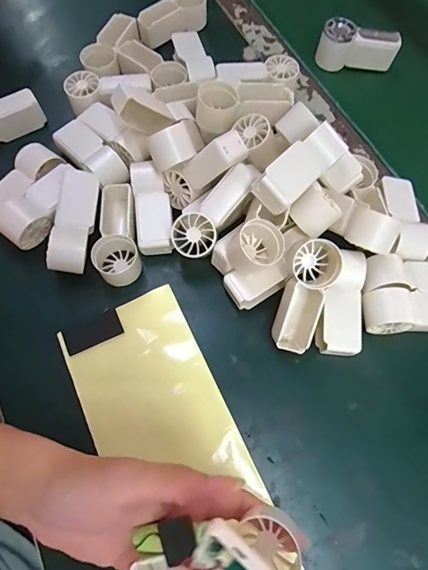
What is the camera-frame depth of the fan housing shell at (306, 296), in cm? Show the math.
Edge pixels: (320, 239), (294, 353)
Real size across the line of sight ~ 10.0 cm
Size in the image = sqrt((320 - 294)**2 + (353 - 239)**2) = 117 px
Focal length ~ 390 px
Distance = focal length * real size / size in the image = 390 * 10.0 / 117 = 33.3 cm
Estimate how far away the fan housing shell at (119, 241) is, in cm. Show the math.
Edge pixels: (106, 186), (119, 286)
Real size across the line of sight ~ 9.7 cm
Size in the image = sqrt((119 - 106)**2 + (286 - 186)**2) = 101 px
Distance = focal length * real size / size in the image = 390 * 9.7 / 101 = 37.5 cm
